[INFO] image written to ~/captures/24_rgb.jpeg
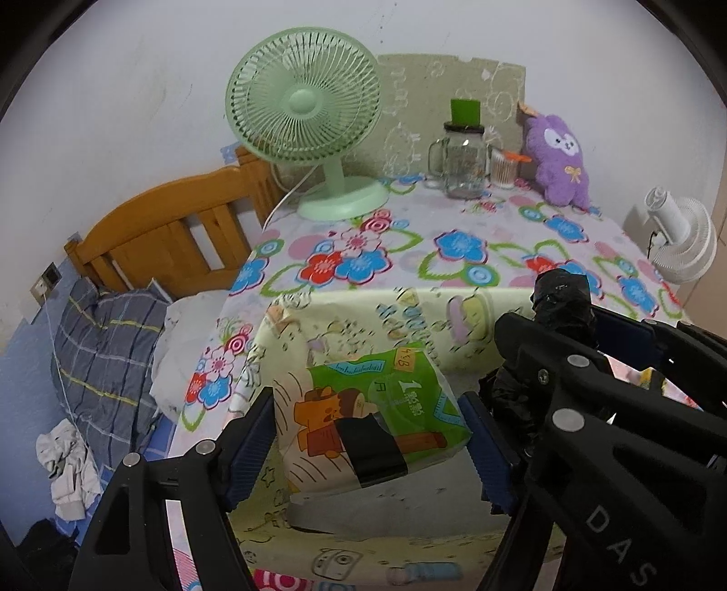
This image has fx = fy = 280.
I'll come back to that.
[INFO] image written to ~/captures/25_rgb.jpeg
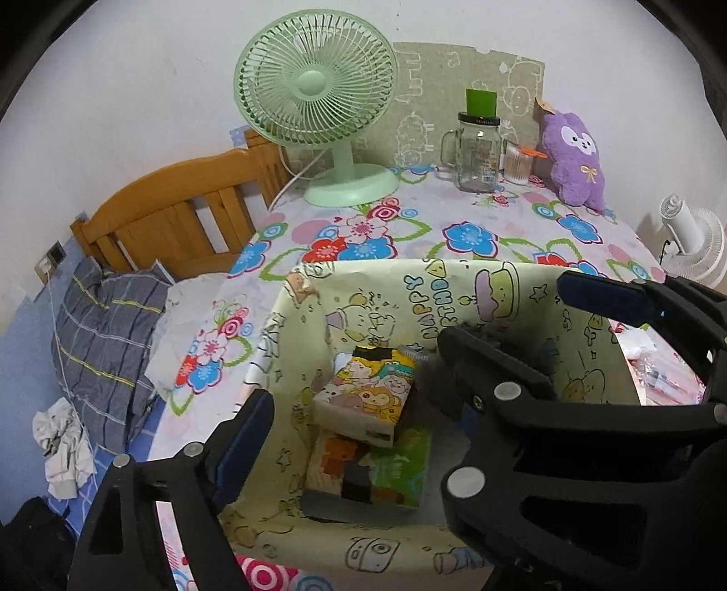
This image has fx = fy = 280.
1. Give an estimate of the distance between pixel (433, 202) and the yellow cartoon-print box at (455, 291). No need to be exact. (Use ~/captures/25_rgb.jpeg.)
30 cm.
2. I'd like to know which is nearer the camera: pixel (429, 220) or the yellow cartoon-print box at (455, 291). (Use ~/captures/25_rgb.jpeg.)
The yellow cartoon-print box at (455, 291).
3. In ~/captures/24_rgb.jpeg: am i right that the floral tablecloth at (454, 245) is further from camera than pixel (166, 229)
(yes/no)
No.
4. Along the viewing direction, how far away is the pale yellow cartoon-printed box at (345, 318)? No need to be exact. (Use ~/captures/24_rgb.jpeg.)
18 cm.
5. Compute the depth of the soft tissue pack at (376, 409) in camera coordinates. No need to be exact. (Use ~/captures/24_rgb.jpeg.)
10 cm.
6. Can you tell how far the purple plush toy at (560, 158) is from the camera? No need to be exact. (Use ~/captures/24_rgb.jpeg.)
38 cm.
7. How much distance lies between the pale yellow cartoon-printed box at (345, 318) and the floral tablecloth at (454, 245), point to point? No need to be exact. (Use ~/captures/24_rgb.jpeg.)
25 cm.
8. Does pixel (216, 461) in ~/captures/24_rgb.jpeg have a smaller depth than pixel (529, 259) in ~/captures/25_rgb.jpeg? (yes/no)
Yes.
